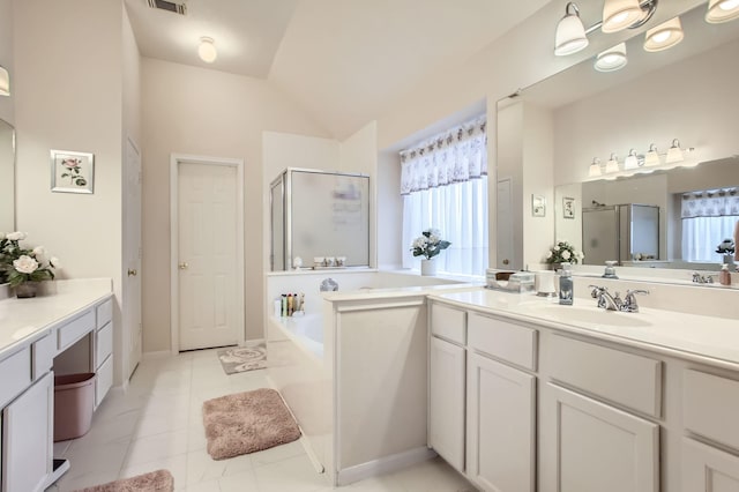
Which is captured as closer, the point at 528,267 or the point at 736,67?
the point at 736,67

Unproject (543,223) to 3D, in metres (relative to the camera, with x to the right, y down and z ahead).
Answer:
(0.99, -0.13, 1.97)

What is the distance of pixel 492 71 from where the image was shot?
2.20m

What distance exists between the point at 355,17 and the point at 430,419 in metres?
2.71

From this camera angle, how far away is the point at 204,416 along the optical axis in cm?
231

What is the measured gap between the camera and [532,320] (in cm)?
125

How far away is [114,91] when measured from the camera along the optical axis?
262 centimetres

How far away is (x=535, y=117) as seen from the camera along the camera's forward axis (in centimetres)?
198

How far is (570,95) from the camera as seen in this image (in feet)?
5.92

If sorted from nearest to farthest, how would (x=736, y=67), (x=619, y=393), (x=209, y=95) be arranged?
(x=619, y=393)
(x=736, y=67)
(x=209, y=95)

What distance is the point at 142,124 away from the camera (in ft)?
11.6

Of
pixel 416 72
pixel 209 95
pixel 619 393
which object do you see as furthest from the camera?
pixel 209 95

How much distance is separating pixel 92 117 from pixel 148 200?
3.73 feet

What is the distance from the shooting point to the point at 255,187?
4.01 meters

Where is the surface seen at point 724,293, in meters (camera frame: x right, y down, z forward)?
(1.31, 0.18, 1.28)

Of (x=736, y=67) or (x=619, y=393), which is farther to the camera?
(x=736, y=67)

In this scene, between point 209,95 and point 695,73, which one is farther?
point 209,95

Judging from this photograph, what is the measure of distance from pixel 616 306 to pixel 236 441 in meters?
2.07

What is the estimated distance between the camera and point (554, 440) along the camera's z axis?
3.89ft

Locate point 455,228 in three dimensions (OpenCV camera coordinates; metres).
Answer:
(0.74, -0.15, 2.97)

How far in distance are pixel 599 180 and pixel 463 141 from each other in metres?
1.19

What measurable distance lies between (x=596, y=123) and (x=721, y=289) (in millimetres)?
898

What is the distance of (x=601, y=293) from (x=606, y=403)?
2.03ft
